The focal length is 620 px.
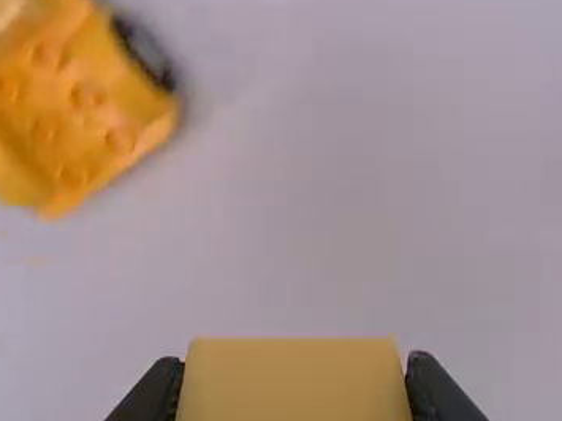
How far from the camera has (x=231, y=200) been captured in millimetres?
207

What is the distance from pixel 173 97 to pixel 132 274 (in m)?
0.063

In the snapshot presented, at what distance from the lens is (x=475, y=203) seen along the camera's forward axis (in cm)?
20.3

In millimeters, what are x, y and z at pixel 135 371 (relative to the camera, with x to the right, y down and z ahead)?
(-51, 56, 223)

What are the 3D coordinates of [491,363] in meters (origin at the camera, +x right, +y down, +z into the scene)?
(0.072, 0.052, 0.216)

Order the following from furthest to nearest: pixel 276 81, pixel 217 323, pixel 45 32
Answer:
pixel 217 323 → pixel 276 81 → pixel 45 32

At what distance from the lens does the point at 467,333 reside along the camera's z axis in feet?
0.701

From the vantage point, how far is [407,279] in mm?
210

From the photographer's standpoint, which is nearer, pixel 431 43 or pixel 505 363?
pixel 431 43

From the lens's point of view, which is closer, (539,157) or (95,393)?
(539,157)

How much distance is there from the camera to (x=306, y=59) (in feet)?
0.639

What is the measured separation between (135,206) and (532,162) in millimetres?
131

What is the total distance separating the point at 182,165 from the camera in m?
0.205

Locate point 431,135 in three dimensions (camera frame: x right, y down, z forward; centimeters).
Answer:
(4.8, -2.4, 19.9)

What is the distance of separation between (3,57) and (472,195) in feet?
0.494

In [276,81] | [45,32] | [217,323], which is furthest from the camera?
[217,323]

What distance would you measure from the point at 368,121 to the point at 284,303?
0.222ft

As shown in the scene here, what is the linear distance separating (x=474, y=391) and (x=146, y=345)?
11.5 cm

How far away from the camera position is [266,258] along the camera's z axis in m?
0.211

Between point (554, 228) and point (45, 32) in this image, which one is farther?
point (554, 228)

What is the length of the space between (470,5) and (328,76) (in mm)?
50

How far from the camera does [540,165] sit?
19.9 cm

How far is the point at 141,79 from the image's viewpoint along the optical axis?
0.175 metres
